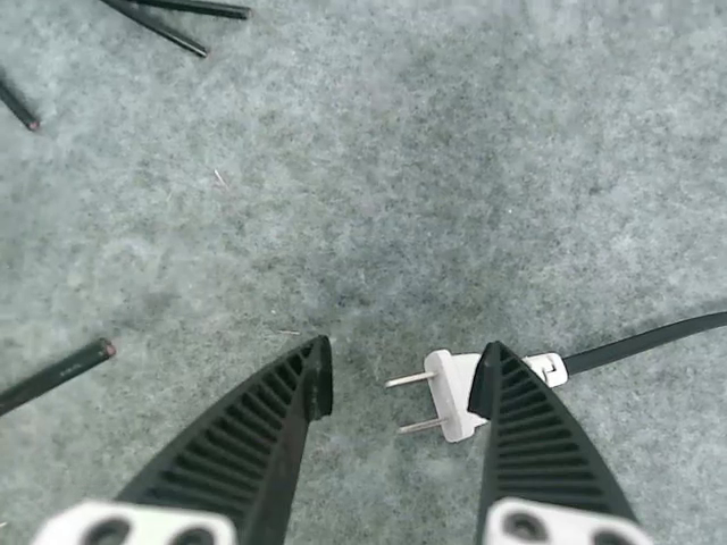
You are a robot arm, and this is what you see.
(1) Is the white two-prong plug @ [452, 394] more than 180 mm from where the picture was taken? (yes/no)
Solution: No.
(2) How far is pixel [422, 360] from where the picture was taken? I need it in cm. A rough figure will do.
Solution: ~16 cm.
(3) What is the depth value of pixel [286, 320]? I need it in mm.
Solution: ~155 mm.
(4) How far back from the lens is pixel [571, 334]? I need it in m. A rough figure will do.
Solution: ~0.16 m.
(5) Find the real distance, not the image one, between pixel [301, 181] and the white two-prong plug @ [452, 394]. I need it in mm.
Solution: ~80 mm.
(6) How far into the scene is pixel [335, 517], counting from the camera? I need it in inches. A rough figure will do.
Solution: ~6 in.
